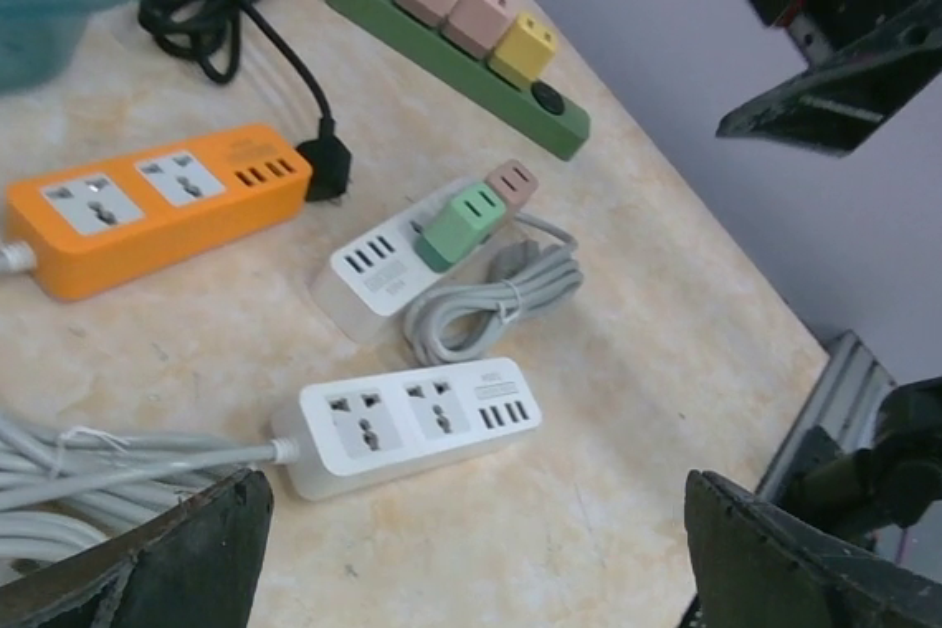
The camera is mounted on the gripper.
(1) From the camera's view, does putting your hand on the right side of the green plug and pushing move the green plug toward the orange socket strip?
Solution: Yes
(2) A box must be placed so both the green plug and the orange socket strip are to its left in the image. Which one should it sit just beside, the green plug or the orange socket strip?
Solution: The green plug
